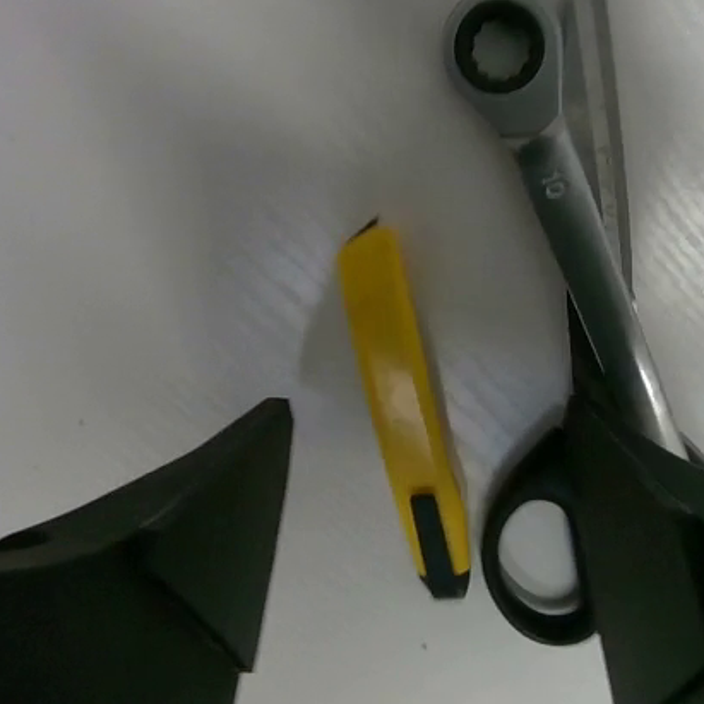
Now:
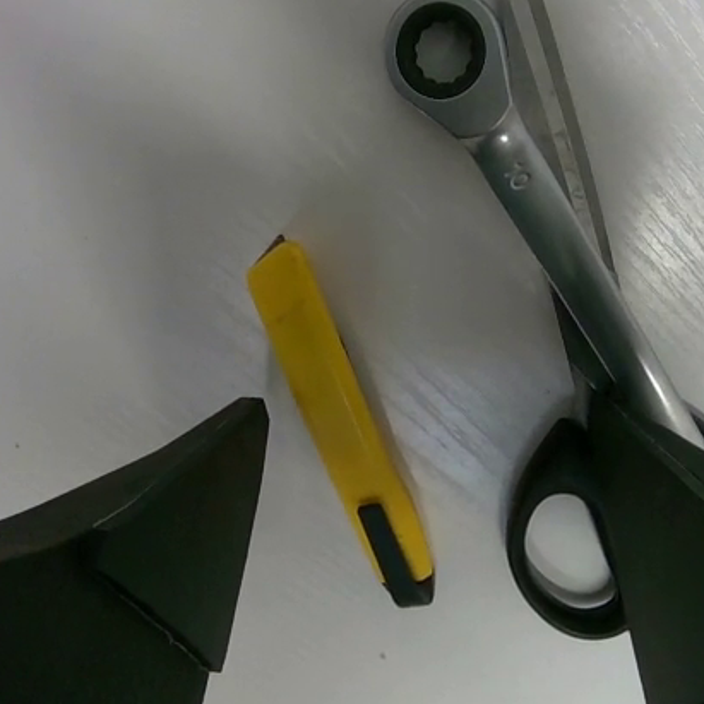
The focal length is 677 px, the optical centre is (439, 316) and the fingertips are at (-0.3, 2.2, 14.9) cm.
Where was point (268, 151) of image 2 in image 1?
[320, 142]
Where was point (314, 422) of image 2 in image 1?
[374, 409]
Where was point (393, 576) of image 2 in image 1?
[434, 568]
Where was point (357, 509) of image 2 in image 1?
[409, 499]
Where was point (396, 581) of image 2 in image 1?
[436, 574]
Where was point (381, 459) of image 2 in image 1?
[438, 451]
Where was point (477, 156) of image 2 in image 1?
[519, 158]
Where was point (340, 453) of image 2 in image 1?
[398, 440]
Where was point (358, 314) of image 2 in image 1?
[423, 299]
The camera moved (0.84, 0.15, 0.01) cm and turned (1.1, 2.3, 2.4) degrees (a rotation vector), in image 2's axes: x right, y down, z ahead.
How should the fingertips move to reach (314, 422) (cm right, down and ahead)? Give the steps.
Same point in image 1: (374, 409)
Lens distortion: small
With the camera's turn undone = (374, 409) rotated by (-1.1, -2.3, -2.4) degrees = (350, 426)
Disparity in x = 350 − 314 = 36 px
Pixels from centre = 350 − 439 = -89 px
Depth = (focal length × move right − pixels from centre × move ahead) / disparity = (677 × 0.84 − (-89) × 0.01) / 36 = (568.68 − (-0.89)) / 36 = 569.57 / 36 = 15.8 cm
Right of the camera = (x − centre x) × depth / focal length = (314 − 439) × 15.8 / 677 = -2.9 cm
Down from the camera = (y − centre y) × depth / focal length = (422 − 316) × 15.8 / 677 = 2.5 cm
Offset = (right, down, depth) − fingertips = (-2.9, 2.5, 15.8) − (-0.3, 2.2, 14.9) = (-2.6, 0.3, 0.9) cm
Between the fingers? maybe
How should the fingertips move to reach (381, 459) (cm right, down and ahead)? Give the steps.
Same point in image 1: (438, 451)
Lens distortion: small
With the camera's turn undone = (438, 451) rotated by (-1.1, -2.3, -2.4) degrees = (417, 465)
Disparity in x = 417 − 381 = 36 px
Pixels from centre = 417 − 439 = -22 px
Depth = (focal length × move right − pixels from centre × move ahead) / disparity = (677 × 0.84 − (-22) × 0.01) / 36 = (568.68 − (-0.22)) / 36 = 568.9 / 36 = 15.8 cm
Right of the camera = (x − centre x) × depth / focal length = (381 − 439) × 15.8 / 677 = -1.4 cm
Down from the camera = (y − centre y) × depth / focal length = (459 − 316) × 15.8 / 677 = 3.3 cm
Offset = (right, down, depth) − fingertips = (-1.4, 3.3, 15.8) − (-0.3, 2.2, 14.9) = (-1.1, 1.1, 0.9) cm
Between the fingers? maybe
